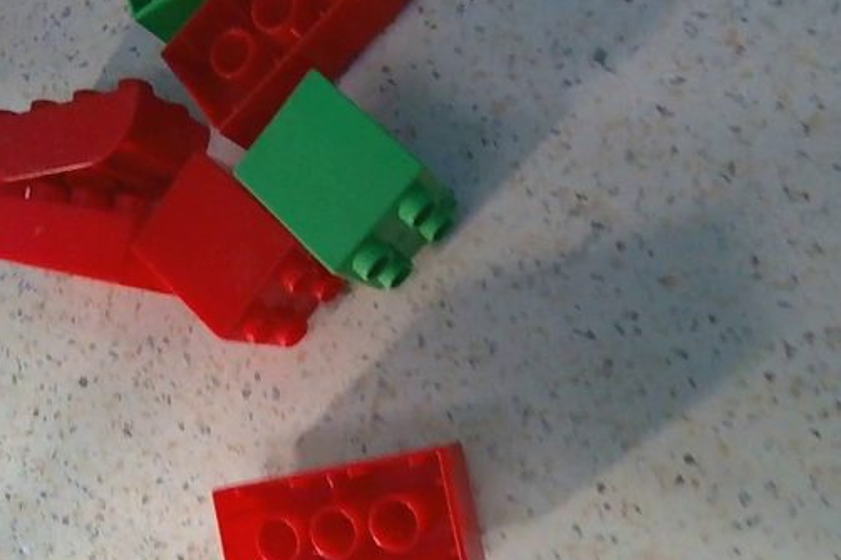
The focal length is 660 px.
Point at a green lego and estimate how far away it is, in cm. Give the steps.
Location: (359, 200)
Edge pixels: (272, 122), (414, 252)
Size in pixels = √((414 − 272)² + (252 − 122)²) = 193 px
True size ≈ 4.7 cm
Depth = focal length × true size / size in pixels = 660 × 4.7 / 193 = 16.1 cm
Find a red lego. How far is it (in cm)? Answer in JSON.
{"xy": [377, 525], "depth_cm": 15.6}
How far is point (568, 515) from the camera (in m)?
0.16
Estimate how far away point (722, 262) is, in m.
0.15
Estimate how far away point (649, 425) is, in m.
0.16
